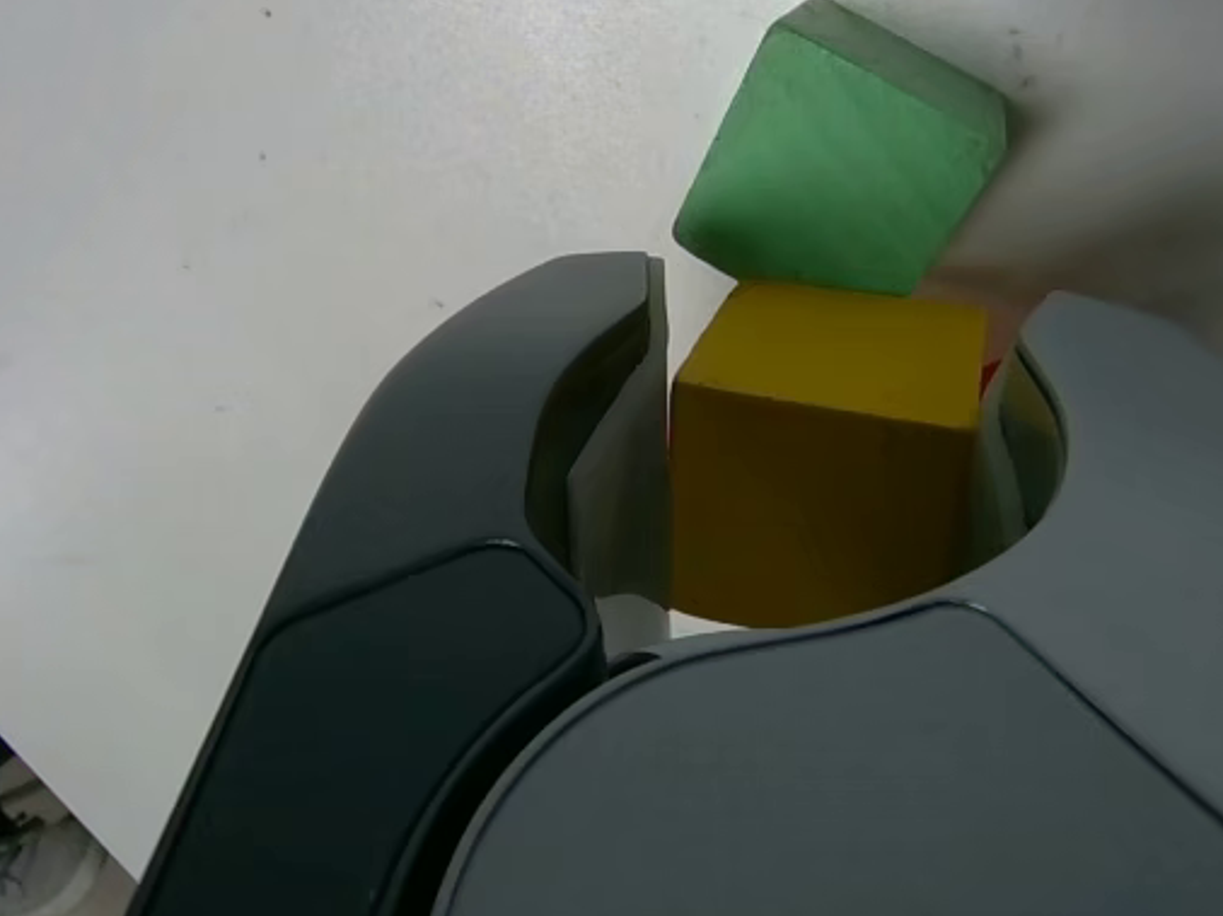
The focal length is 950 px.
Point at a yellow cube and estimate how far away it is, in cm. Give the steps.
Position in the image: (825, 404)
Endpoints: (673, 446), (967, 471)
Span in the image = sqrt((967 - 673)**2 + (471 - 446)**2) = 295 px
Real span ~ 3.6 cm
Distance = focal length * real span / span in the image = 950 * 3.6 / 295 = 11.6 cm
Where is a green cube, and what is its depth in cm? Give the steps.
Position in the image: (859, 146)
Endpoints: (728, 109), (953, 231)
Span in the image = sqrt((953 - 728)**2 + (231 - 109)**2) = 256 px
Real span ~ 3.9 cm
Distance = focal length * real span / span in the image = 950 * 3.9 / 256 = 14.5 cm
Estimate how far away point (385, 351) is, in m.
0.241
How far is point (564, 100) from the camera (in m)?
0.195
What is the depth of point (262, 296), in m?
0.246
